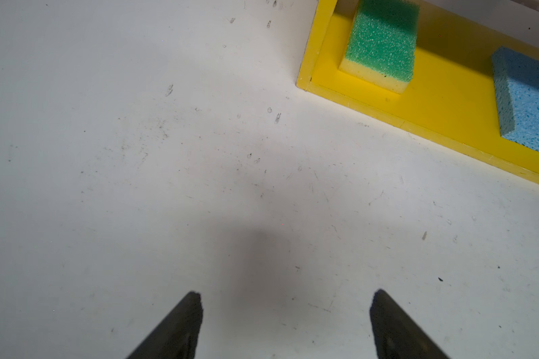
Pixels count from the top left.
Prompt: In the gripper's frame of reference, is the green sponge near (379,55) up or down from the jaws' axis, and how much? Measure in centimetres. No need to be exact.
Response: up by 8

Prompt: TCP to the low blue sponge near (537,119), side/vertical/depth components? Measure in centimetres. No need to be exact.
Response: right by 25; up by 3; forward by 16

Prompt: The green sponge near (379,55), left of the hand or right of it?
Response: right

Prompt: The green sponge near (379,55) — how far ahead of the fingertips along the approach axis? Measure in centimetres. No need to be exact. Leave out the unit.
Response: 18

